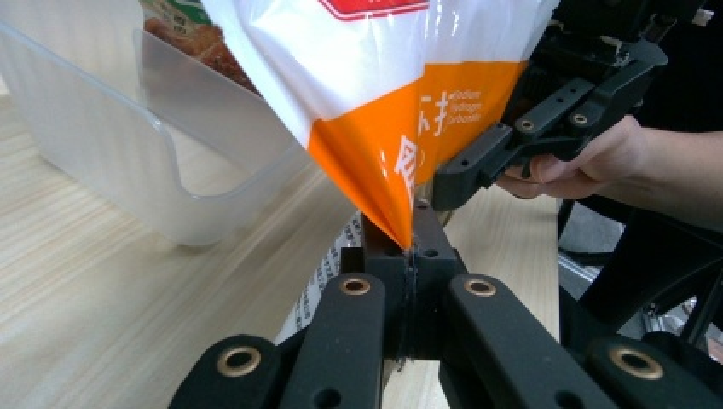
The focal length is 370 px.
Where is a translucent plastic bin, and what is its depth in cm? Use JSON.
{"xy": [142, 132], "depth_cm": 15.1}
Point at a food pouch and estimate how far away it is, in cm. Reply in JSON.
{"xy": [333, 55], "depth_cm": 7.2}
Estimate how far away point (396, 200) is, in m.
0.08
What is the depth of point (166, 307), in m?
0.18
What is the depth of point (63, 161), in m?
0.20
